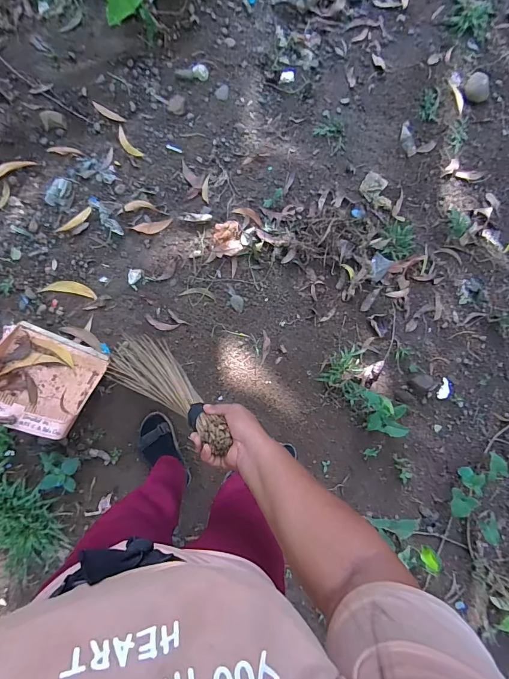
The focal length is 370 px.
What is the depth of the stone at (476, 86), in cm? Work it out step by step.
Edge pixels: (476, 71), (476, 104)
True size ≈ 12.0 cm
Apparent size = 104 - 71 = 33 px
Depth = focal length × true size / apparent size = 370 × 12.0 / 33 = 134.5 cm
